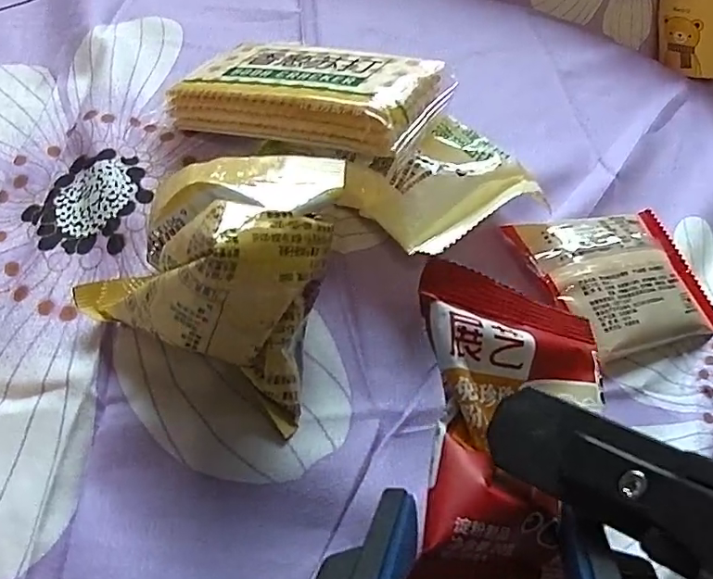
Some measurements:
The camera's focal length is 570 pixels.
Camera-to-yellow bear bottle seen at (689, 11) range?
403 mm
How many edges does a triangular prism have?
A triangular prism has nine edges.
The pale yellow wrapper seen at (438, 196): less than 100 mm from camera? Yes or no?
no
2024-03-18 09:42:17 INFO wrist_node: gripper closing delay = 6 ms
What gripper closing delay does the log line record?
The log line records a gripper closing delay of 6 ms.
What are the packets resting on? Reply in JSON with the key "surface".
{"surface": "a purple cloth with a large white flower print"}
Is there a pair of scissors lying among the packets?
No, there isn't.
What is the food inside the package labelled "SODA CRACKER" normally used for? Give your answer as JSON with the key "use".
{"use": "eating as a snack"}
